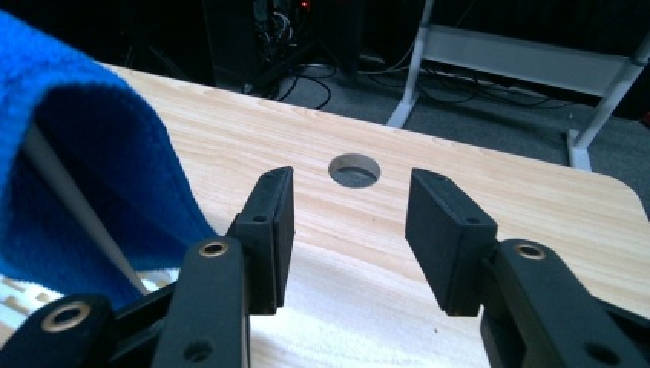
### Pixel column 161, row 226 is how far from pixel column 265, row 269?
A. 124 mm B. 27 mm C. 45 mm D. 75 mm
D

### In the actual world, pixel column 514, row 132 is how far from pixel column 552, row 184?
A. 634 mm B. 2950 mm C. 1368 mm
C

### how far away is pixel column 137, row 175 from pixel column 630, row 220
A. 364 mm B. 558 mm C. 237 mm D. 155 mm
A

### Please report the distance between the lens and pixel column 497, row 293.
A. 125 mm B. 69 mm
B

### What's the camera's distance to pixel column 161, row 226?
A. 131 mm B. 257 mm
A

